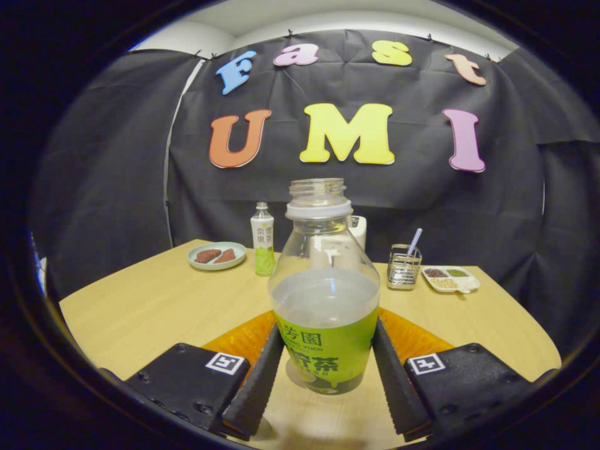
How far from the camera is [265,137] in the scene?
740 millimetres

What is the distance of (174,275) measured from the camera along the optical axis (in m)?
0.508

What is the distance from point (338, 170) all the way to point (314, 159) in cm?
10.1

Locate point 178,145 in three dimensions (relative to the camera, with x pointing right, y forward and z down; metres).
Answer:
(-0.694, 0.873, -0.492)

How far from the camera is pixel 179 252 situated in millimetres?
705

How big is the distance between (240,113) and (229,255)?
0.709m

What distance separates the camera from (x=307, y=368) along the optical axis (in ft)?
0.331

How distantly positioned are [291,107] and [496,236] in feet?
3.348

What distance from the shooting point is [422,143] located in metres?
0.562

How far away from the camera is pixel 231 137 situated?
2.580ft

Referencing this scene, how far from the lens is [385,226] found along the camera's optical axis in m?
0.653

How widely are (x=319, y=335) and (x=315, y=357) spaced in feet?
0.083

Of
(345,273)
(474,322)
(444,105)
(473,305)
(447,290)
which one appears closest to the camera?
(345,273)

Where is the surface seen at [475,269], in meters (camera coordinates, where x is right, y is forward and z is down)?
(0.588, 0.470, 0.176)

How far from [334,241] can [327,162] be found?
25.45 inches

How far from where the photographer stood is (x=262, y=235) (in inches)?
19.99

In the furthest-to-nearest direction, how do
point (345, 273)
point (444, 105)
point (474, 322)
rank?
point (444, 105), point (474, 322), point (345, 273)

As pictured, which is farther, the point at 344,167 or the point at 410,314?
the point at 344,167

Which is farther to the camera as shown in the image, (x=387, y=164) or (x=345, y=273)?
(x=387, y=164)

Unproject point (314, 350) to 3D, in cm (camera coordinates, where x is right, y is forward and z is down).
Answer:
(0.5, 9.1, 8.0)

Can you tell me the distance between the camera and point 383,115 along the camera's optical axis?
59.5 cm

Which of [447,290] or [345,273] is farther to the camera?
[447,290]

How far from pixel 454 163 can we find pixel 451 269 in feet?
1.405
